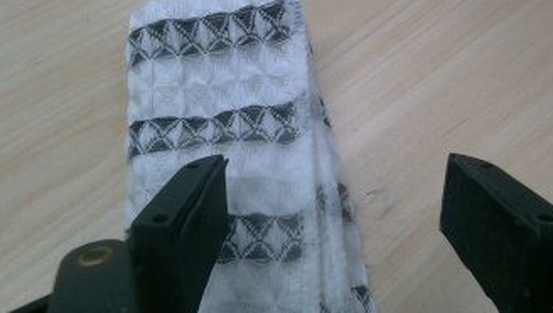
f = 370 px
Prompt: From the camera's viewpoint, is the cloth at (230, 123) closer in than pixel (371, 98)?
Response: yes

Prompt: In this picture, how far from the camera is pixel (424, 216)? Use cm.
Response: The depth is 13.6 cm.

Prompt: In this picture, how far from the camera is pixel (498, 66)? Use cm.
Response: 15.9 cm.

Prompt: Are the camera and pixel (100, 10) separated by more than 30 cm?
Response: no

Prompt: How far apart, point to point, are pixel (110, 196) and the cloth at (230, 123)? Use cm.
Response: The distance is about 5.8 cm.

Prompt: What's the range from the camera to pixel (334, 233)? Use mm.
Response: It's about 115 mm away.

